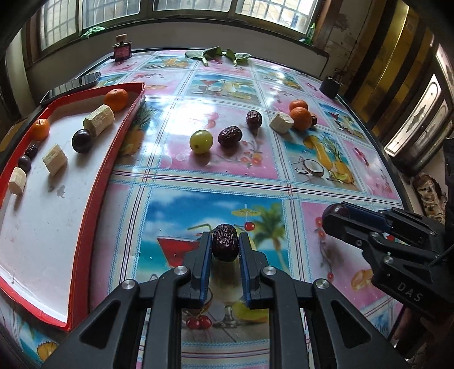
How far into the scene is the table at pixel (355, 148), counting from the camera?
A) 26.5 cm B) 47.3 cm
A
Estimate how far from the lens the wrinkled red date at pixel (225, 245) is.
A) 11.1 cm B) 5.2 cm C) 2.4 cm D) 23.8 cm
A
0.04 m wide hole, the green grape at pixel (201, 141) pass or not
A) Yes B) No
A
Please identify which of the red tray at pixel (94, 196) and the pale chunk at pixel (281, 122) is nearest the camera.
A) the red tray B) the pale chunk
A
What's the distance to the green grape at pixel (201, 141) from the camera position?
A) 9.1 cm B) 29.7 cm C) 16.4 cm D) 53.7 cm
C
